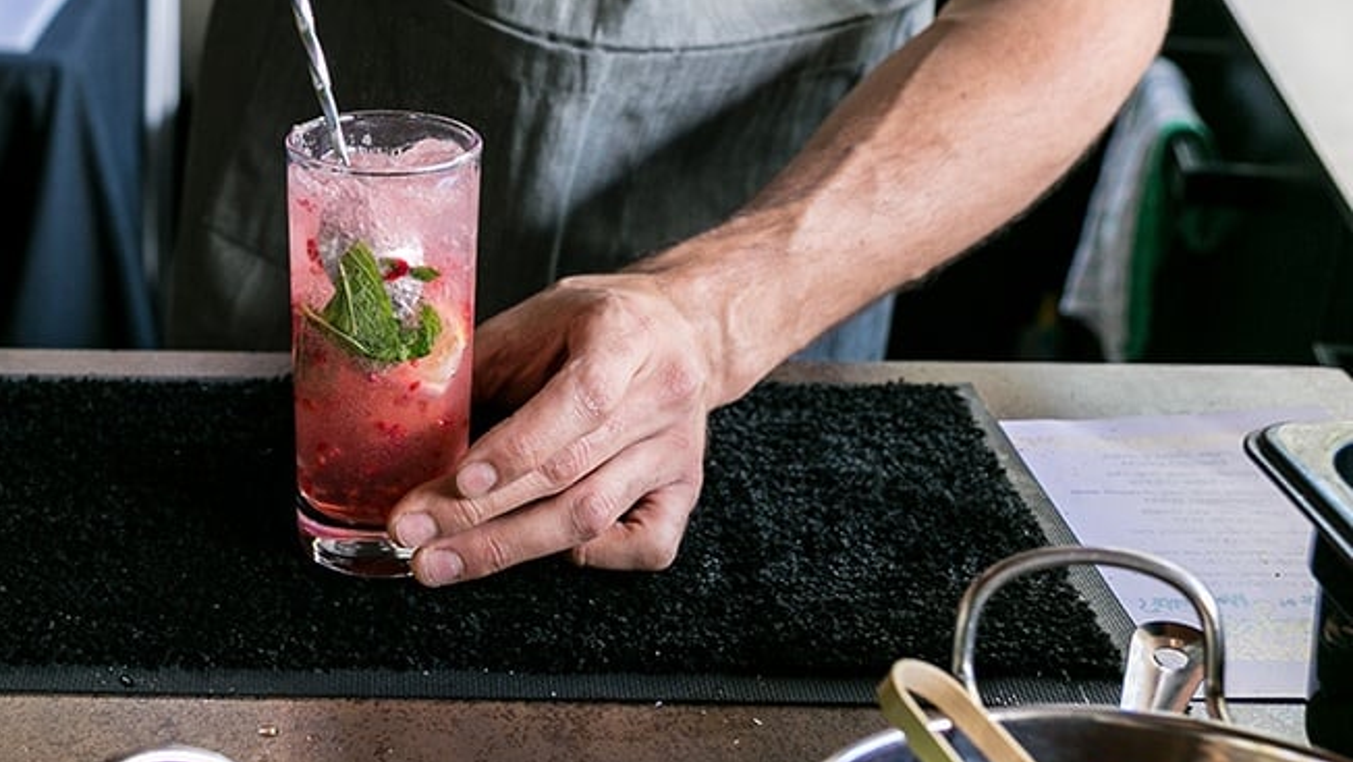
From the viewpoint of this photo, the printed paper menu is 120.2cm away.
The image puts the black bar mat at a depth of 111.2cm.
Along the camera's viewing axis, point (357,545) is 114.1cm out.
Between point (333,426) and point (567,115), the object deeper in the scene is point (567,115).
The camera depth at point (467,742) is 105.5cm.
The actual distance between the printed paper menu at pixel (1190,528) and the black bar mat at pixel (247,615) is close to 39.1cm.
